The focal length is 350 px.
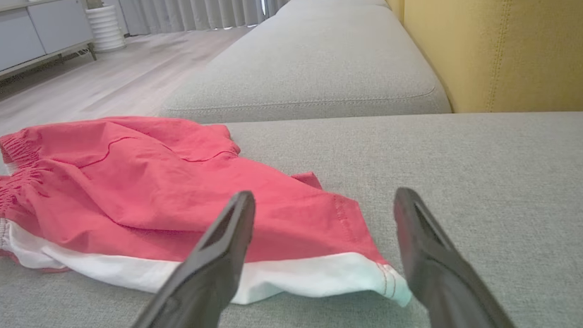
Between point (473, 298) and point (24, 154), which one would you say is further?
point (24, 154)

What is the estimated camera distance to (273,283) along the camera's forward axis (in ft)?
0.62

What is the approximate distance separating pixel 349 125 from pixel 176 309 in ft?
1.14

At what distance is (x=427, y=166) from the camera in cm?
28.8

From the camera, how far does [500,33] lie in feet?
1.54

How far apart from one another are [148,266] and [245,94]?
0.47 m

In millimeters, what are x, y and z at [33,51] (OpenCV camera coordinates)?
(-1727, -752, 2443)

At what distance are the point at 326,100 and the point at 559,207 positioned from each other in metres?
0.42

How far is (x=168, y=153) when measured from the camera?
0.30m

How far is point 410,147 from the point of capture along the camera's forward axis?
0.32m

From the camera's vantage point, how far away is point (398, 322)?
174mm

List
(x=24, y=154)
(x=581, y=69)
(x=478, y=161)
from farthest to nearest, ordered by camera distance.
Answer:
(x=581, y=69) > (x=24, y=154) > (x=478, y=161)

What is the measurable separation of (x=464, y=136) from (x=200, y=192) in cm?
25.5

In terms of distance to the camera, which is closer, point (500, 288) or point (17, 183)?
point (500, 288)

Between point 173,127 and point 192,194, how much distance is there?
141 mm

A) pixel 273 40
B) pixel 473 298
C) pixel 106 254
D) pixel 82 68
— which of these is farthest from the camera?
pixel 82 68

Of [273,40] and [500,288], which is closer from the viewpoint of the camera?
[500,288]

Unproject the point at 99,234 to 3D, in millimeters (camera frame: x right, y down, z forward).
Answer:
(-126, 46, 235)

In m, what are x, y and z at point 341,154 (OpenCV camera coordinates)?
(0.047, -0.009, 0.325)

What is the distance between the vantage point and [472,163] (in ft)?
0.93

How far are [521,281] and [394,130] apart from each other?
0.692ft

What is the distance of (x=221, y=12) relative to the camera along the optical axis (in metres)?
3.71

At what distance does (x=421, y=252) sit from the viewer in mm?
78
